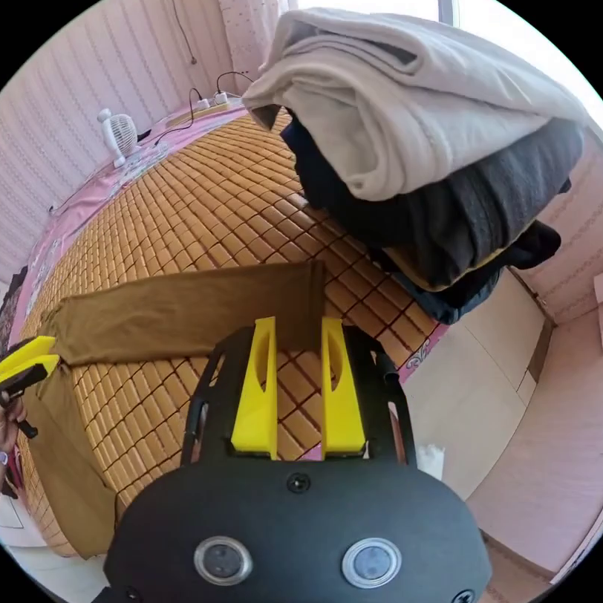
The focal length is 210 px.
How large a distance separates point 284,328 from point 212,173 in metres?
0.432

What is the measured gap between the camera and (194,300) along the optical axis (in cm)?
27.7

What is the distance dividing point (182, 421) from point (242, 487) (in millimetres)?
241

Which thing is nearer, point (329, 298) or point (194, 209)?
point (329, 298)

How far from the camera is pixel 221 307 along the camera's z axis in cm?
26.7

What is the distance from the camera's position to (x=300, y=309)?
0.252 metres

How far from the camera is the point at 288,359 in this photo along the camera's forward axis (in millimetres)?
228

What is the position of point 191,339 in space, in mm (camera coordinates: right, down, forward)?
(-148, 49, 253)

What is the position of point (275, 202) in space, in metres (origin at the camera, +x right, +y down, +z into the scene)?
(-0.044, -0.173, 0.343)

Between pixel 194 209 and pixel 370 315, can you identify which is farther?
pixel 194 209

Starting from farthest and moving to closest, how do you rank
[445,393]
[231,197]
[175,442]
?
[445,393], [231,197], [175,442]

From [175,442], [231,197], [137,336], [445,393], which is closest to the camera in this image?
[175,442]

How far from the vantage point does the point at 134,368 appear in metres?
0.245

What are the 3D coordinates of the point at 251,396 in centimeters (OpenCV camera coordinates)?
(-1.9, 3.5, 7.0)

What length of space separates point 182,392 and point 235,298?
0.468 ft

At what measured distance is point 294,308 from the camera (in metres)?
0.253

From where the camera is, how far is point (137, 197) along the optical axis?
45.9 centimetres

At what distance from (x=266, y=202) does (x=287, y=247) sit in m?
0.117

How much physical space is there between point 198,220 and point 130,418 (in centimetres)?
35.5

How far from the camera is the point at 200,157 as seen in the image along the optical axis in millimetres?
485

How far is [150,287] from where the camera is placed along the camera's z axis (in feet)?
0.991

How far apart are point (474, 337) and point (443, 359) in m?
0.208

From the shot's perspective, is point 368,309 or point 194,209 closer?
point 368,309
